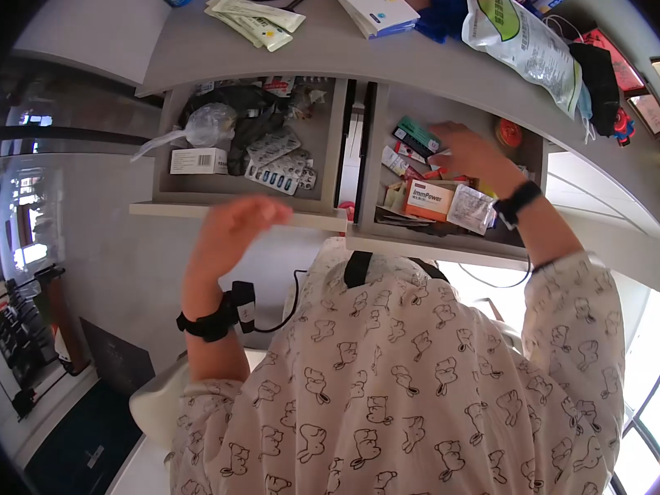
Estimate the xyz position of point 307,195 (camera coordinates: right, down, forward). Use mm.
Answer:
(-40, -92, 442)

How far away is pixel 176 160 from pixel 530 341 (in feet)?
2.00

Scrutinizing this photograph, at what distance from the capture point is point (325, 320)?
259mm

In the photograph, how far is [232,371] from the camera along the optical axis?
0.28 m

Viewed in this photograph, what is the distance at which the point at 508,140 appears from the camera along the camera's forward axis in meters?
0.38

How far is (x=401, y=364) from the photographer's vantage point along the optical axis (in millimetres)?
206

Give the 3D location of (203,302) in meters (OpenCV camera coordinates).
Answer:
(-0.143, 0.061, 0.255)

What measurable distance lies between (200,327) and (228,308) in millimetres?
44

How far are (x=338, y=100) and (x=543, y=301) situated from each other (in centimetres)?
39.2

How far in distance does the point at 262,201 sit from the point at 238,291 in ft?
0.39

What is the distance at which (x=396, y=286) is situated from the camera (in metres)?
0.28

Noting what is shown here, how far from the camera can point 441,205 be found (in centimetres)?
39.6

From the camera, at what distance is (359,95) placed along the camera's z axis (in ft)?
1.42

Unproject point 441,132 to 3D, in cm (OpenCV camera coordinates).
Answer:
(18.3, -19.2, 36.1)

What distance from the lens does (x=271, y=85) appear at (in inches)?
15.01

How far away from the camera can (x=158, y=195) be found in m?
0.37

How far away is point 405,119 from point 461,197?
17.3cm
